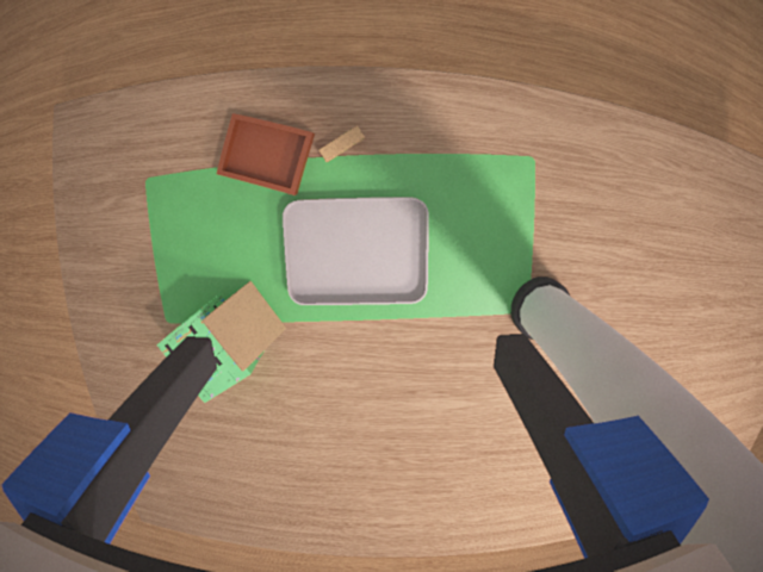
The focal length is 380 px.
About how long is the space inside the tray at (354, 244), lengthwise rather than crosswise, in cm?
17cm.
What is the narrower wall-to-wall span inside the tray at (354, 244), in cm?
13cm.
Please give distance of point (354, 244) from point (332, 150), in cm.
12cm.
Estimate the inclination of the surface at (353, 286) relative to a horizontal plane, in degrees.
0°.
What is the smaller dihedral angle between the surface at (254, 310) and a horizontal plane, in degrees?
55°.
